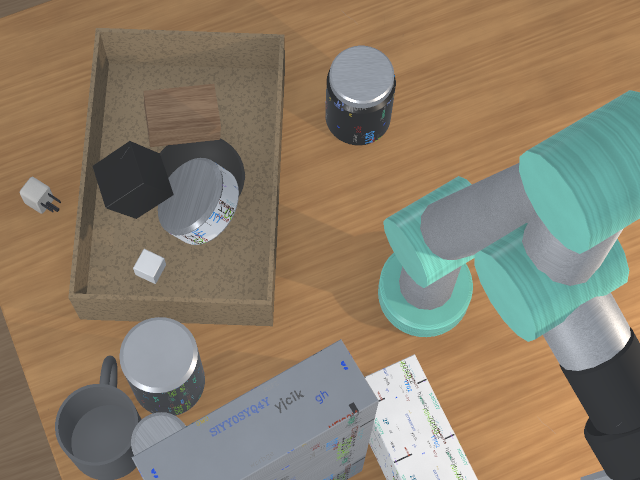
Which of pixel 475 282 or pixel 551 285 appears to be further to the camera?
pixel 475 282

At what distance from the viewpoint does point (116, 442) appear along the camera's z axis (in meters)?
1.34

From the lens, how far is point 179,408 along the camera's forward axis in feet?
4.36

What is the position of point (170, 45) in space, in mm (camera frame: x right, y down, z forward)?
(-161, -209, 1442)

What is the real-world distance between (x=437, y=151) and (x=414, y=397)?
12.37 inches

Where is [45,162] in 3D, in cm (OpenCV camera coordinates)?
(-29.7, -8.4, 144.8)

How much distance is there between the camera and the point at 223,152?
1.43 metres

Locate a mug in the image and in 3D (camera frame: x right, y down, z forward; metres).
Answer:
(99, 427), at (-0.222, 0.188, 1.346)

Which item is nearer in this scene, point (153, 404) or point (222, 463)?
point (222, 463)

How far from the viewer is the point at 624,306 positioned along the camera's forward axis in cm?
140.1

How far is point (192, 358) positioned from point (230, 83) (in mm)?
359

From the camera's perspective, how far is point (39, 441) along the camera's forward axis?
2.06 m

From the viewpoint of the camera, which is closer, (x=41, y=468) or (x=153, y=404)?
(x=153, y=404)

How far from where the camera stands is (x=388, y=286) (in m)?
1.37

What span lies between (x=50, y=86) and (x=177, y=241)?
0.768 feet

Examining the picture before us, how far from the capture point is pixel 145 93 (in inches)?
55.26

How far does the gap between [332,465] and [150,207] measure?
341 mm

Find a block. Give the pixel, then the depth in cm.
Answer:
[132,180], 132.7 cm

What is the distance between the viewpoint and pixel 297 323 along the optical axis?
1.39m
